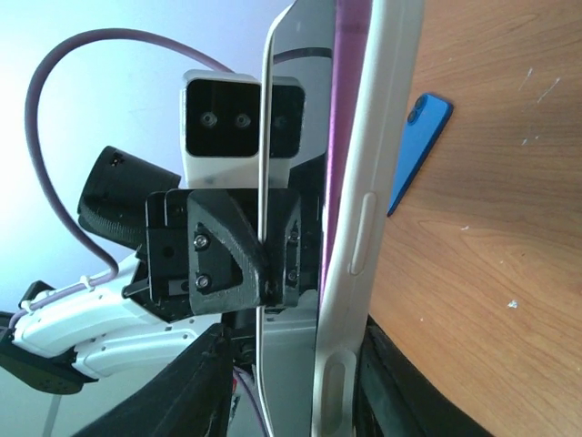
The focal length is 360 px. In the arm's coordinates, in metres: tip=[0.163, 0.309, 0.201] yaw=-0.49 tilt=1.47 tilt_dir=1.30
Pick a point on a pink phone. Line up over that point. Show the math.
Pink phone: at (352, 14)
Where the gripper would land: right of the picture
Offset right in the picture ≈ 0.071 m, ignoring height (the point only appears left of the landing spot because of the viewpoint)
Offset up in the picture ≈ 0.021 m
Picture right, in the arm's axes = (cos(yaw), sin(yaw)) = (cos(-0.49), sin(-0.49)) = (0.882, -0.471)
Picture up, in the arm's axes = (-sin(yaw), cos(yaw)) = (0.471, 0.882)
Move = offset right × picture right + offset up × picture up = 0.071 × (0.882, -0.471) + 0.021 × (0.471, 0.882) = (0.073, -0.015) m
Goal = tip + move = (0.163, 0.309) + (0.073, -0.015) = (0.236, 0.294) m
Length of the move = √(0.073² + (-0.015)²) = 0.075 m
Lined up before moving (within 0.02 m)? 0.075 ≥ 0.02, so no
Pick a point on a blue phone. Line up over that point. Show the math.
Blue phone: at (429, 116)
Where the gripper would land: right of the picture
Offset right in the picture ≈ -0.022 m
Offset up in the picture ≈ 0.327 m
Picture right, in the arm's axes = (cos(yaw), sin(yaw)) = (cos(-0.49), sin(-0.49)) = (0.882, -0.471)
Picture up, in the arm's axes = (-sin(yaw), cos(yaw)) = (0.471, 0.882)
Move = offset right × picture right + offset up × picture up = -0.022 × (0.882, -0.471) + 0.327 × (0.471, 0.882) = (0.135, 0.299) m
Goal = tip + move = (0.163, 0.309) + (0.135, 0.299) = (0.298, 0.608) m
Length of the move = √(0.135² + 0.299²) = 0.328 m
Lined up before moving (within 0.02 m)? 0.328 ≥ 0.02, so no
